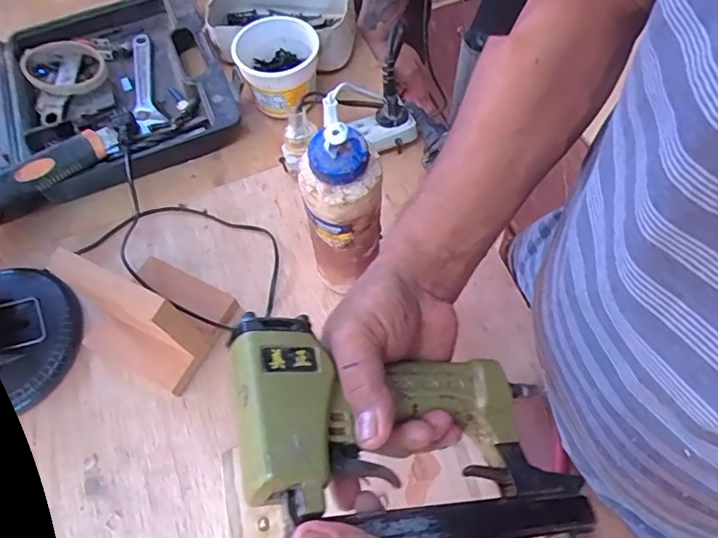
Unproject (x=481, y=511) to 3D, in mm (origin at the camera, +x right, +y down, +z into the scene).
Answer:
(66, 131, 284)

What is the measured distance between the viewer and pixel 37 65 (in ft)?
2.18

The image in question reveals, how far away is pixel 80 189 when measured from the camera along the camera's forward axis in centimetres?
58.1

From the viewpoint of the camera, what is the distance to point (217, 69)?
62.3 cm

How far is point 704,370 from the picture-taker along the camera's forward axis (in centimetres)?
20.5

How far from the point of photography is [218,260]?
21.63 inches

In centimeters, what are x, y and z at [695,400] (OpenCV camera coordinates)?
(13.3, 5.2, 20.8)

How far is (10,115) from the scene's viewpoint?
2.059ft

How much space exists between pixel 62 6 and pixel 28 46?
17.4 centimetres

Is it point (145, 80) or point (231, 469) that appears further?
point (145, 80)

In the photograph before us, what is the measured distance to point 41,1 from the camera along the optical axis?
30.82 inches

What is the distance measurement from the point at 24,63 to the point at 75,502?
0.53 metres

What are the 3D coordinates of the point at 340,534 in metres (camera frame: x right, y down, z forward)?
(-0.008, 0.117, 0.232)

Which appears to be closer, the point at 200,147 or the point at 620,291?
the point at 620,291

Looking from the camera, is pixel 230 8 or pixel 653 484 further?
pixel 230 8

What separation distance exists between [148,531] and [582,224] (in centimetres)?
40.9

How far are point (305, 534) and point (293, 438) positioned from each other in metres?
0.04

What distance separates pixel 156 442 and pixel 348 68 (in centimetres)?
48.4

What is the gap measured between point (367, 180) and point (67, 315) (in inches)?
13.33

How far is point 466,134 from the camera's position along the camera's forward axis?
33.1 cm

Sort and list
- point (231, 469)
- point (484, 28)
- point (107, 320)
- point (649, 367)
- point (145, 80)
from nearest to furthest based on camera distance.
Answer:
point (649, 367) < point (484, 28) < point (231, 469) < point (107, 320) < point (145, 80)

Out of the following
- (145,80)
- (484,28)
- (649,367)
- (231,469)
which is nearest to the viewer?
(649,367)

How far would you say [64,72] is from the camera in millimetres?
668
